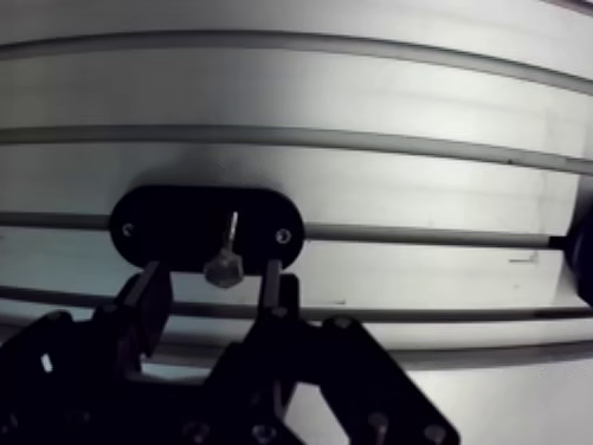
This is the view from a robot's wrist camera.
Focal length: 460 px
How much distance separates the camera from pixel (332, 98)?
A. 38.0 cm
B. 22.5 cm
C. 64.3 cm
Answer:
B. 22.5 cm
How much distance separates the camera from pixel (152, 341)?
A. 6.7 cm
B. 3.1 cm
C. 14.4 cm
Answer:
C. 14.4 cm
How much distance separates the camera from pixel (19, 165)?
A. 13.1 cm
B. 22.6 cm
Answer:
B. 22.6 cm
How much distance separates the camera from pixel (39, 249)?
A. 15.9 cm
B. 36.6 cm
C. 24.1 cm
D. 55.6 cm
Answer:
C. 24.1 cm
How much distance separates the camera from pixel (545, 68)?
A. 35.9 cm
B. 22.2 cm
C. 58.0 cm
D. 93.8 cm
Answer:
B. 22.2 cm
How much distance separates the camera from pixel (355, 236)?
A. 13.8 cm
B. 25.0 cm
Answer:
B. 25.0 cm
